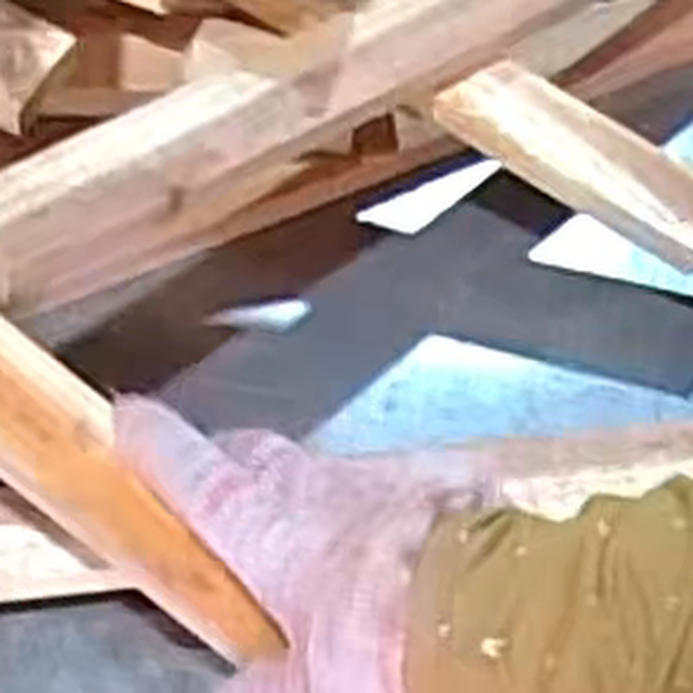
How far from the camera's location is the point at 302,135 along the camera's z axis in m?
0.575

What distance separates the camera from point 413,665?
41.3cm

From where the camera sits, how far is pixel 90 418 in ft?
1.602

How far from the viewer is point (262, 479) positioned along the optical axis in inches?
18.14

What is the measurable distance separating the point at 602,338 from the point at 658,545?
0.807 feet

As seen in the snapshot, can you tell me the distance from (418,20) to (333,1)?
0.128 ft

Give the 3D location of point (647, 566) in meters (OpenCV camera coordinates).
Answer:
(0.078, 0.057, 0.392)

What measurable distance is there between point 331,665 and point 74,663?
147 millimetres

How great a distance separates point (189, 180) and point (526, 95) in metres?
0.159

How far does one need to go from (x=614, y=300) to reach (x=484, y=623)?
0.867 ft

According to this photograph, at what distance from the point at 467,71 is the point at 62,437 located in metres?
0.244

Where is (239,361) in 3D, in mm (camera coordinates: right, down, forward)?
(-44, 6, 615)

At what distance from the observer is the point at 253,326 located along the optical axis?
0.627 metres

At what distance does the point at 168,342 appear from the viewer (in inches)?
24.75

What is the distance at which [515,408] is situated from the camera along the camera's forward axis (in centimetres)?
60.6

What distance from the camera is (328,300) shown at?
25.26 inches

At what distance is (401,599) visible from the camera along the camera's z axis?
1.359 ft

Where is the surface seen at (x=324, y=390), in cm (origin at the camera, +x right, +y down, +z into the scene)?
(-0.9, 1.8, 61.5)
